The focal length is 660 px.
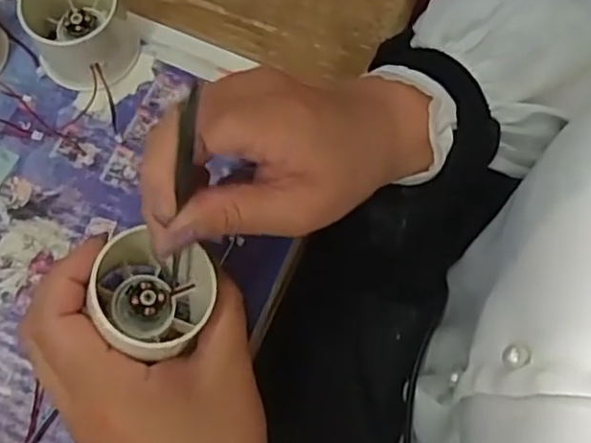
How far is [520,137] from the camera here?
33.8 centimetres

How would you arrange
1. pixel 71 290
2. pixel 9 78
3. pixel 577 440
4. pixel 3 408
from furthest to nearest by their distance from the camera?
pixel 9 78, pixel 3 408, pixel 71 290, pixel 577 440

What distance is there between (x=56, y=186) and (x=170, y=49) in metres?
0.100

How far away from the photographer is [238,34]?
1.229 ft

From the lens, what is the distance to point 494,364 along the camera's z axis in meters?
0.261

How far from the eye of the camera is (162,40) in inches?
14.64

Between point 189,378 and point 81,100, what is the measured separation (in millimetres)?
169

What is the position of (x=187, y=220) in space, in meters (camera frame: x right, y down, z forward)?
(-0.041, -0.002, 0.248)

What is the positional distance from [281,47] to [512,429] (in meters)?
0.228

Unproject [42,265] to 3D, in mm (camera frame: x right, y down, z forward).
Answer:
(-129, 21, 339)

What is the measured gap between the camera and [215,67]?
36.9 cm

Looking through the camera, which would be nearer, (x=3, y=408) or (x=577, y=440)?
(x=577, y=440)

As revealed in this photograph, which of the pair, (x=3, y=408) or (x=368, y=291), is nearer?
(x=3, y=408)

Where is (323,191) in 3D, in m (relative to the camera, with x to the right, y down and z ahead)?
(0.011, -0.013, 0.271)

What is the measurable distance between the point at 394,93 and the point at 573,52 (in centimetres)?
9.7

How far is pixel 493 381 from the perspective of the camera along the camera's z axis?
0.850 feet

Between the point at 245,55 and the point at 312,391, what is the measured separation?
0.209 meters

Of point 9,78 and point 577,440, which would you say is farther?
point 9,78

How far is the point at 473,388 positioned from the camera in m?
0.274

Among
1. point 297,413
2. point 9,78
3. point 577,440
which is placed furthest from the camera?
point 297,413

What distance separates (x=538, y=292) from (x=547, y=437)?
4.6 cm

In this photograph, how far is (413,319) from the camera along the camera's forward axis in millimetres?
429

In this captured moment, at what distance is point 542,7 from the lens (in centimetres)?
33.9
